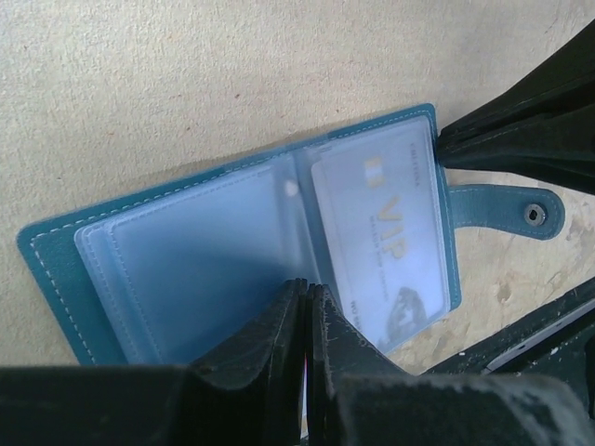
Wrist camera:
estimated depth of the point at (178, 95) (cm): 13
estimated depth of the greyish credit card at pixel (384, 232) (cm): 16
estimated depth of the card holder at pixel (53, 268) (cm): 11
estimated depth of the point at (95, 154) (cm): 12
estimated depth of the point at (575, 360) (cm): 29
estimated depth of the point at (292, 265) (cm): 15
